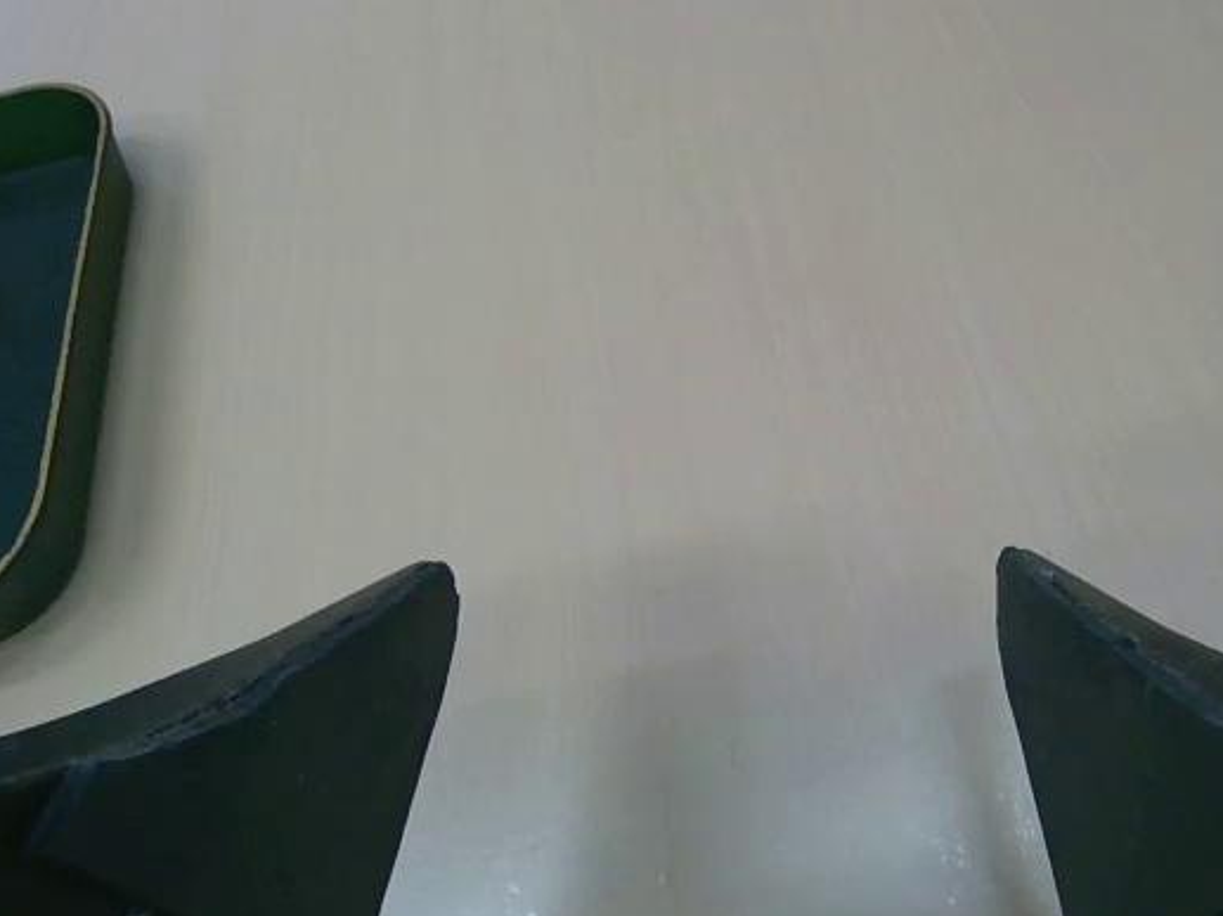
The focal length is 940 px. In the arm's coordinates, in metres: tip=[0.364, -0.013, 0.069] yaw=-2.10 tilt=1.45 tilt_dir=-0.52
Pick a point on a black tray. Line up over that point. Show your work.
Black tray: at (57, 169)
Where the gripper would land: (759, 683)
Gap right in the image ≈ -0.220 m
Gap up in the image ≈ 0.174 m
Image right, in the arm's axes = (cos(yaw), sin(yaw)) = (cos(-2.10), sin(-2.10)) = (-0.505, -0.863)
Image up, in the arm's axes = (-sin(yaw), cos(yaw)) = (0.863, -0.505)
Move = gap right × image right + gap up × image up = -0.220 × (-0.505, -0.863) + 0.174 × (0.863, -0.505) = (0.261, 0.102) m
Goal = tip + move = (0.364, -0.013) + (0.261, 0.102) = (0.625, 0.089) m
Distance to move = √(0.261² + 0.102²) = 0.280 m
Lined up already (within 0.02 m)? 0.280 ≥ 0.02, so no
